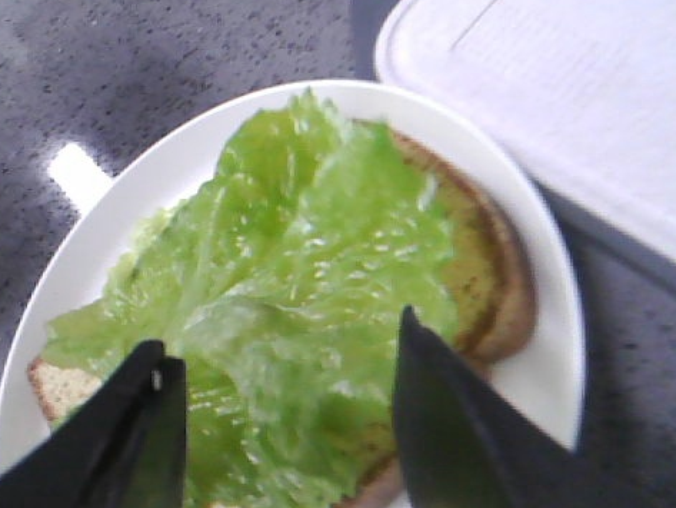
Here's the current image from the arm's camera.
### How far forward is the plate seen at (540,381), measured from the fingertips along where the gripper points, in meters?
0.044 m.

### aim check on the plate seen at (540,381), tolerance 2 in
No.

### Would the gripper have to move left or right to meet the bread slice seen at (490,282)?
Right.

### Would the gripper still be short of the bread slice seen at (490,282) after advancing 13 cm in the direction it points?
No.

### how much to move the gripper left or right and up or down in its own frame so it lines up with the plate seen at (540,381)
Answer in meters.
Right by 0.061 m, down by 0.030 m.

